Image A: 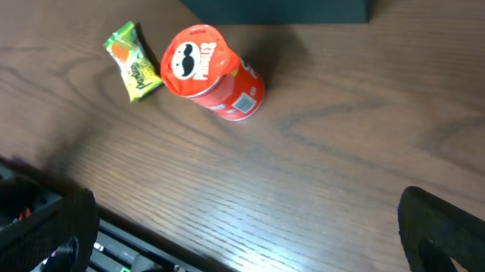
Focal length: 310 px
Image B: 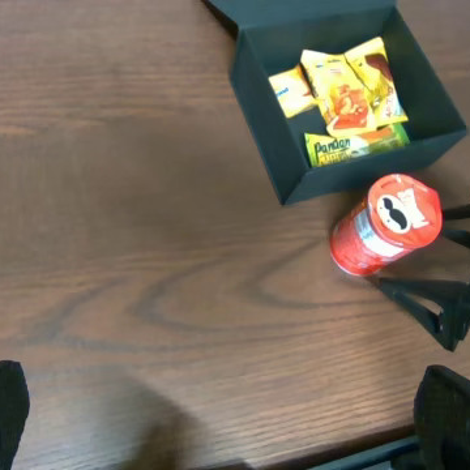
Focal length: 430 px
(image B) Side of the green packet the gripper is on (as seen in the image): left
